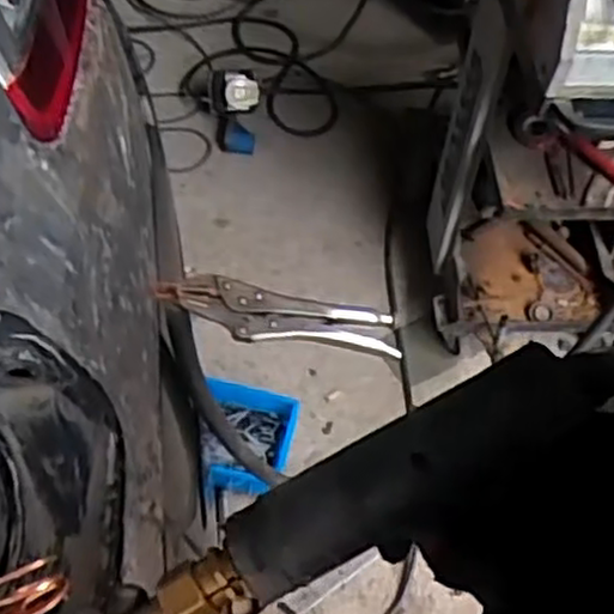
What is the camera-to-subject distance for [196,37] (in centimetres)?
217.2

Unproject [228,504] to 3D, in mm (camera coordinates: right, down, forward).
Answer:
(-134, 334, 1429)

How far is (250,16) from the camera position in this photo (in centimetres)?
222.6

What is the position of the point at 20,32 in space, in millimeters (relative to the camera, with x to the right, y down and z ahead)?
(-202, -193, 600)

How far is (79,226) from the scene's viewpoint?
1.913 feet

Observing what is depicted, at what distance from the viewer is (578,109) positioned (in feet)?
3.680

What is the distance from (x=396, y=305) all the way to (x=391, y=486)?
55.32 inches

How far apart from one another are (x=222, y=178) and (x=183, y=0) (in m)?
0.665

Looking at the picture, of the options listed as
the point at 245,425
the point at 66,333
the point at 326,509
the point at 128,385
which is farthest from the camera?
the point at 245,425

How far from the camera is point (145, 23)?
7.186 ft

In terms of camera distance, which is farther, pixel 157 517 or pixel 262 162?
pixel 262 162

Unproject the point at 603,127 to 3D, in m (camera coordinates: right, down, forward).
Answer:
(0.384, -0.232, 1.108)

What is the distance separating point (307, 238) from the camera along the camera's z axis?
6.021 feet

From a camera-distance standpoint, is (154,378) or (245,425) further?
(245,425)

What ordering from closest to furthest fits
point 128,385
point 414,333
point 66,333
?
1. point 66,333
2. point 128,385
3. point 414,333

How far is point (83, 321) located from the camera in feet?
1.780

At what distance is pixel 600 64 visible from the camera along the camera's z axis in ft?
3.563

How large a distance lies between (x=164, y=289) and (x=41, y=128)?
0.605 feet

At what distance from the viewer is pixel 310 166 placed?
76.34 inches

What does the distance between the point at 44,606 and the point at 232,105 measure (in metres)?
1.657

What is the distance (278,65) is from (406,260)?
692 millimetres

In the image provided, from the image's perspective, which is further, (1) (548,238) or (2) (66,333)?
(1) (548,238)

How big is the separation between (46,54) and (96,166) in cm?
29.7
